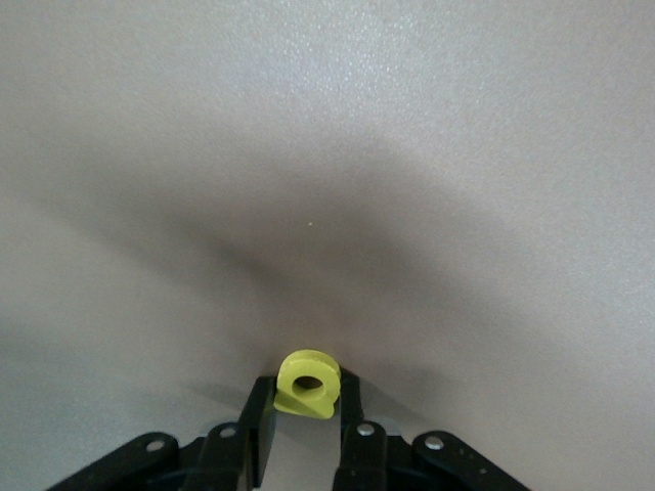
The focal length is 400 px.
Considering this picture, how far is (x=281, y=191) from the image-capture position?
0.134m

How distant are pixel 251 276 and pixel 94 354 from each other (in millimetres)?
70

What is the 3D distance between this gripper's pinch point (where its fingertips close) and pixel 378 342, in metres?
0.042

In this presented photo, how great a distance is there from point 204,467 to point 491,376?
111 millimetres

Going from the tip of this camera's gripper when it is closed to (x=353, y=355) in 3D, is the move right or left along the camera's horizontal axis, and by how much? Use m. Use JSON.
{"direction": "right", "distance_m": 0.019}

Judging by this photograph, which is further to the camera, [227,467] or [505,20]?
[505,20]

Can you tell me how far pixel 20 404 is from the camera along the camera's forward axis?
15.8 centimetres

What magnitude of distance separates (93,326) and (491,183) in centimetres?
15.3

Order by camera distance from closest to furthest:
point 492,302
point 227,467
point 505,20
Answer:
point 227,467, point 505,20, point 492,302

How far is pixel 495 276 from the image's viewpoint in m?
0.142

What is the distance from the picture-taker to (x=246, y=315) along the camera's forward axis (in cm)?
14.7

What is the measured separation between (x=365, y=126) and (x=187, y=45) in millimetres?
60

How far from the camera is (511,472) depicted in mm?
167

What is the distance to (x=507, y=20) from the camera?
119mm

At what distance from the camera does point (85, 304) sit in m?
0.145

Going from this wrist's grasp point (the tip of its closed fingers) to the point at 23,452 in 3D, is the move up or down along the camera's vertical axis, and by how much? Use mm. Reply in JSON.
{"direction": "down", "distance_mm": 22}

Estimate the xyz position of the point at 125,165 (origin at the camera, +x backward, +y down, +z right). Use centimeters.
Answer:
(-13.1, -2.8, -6.8)

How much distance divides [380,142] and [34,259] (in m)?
0.129

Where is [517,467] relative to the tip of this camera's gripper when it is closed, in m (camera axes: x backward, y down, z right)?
(-0.002, 0.030, 0.089)

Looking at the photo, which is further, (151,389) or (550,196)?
(151,389)

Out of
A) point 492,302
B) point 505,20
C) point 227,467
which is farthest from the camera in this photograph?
point 492,302

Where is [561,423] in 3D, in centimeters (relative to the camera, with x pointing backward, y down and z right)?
(-16.0, 7.1, 9.4)

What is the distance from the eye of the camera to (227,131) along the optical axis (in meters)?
0.129

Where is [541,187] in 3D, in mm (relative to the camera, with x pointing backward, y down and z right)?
(-133, -21, 72)

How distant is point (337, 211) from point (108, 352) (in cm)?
10.3

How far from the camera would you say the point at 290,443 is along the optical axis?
0.533 feet
